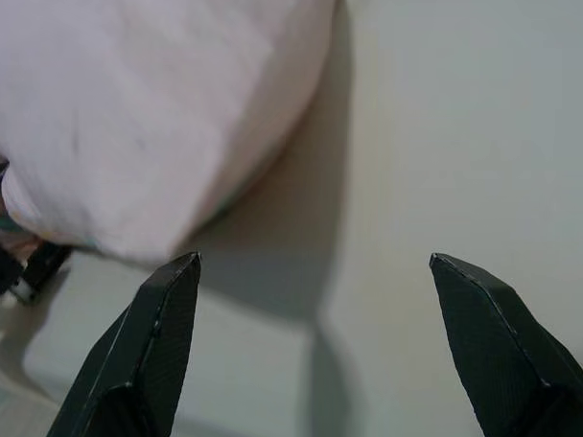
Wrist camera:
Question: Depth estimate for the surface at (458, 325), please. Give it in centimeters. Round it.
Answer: I'd say 10 cm.

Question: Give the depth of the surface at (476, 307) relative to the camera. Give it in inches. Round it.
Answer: About 3 in.

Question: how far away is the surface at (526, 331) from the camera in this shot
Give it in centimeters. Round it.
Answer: Roughly 7 cm.

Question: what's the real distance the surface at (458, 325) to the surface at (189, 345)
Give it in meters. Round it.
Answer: roughly 0.07 m

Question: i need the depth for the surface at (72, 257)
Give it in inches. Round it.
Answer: 11 in.

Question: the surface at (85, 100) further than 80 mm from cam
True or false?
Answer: true

